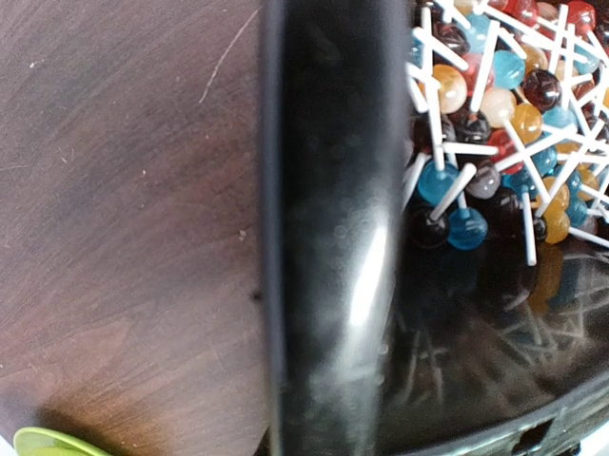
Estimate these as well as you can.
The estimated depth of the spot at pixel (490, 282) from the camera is 85 mm.
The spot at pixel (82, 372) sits 143 mm from the camera.
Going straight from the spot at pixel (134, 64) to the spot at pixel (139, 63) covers 2 mm.
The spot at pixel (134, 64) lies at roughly 106 mm from the camera.
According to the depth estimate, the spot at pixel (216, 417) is 154 mm from the camera.
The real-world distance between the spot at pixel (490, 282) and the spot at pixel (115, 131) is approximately 151 mm.
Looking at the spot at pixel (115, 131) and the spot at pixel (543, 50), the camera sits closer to the spot at pixel (543, 50).
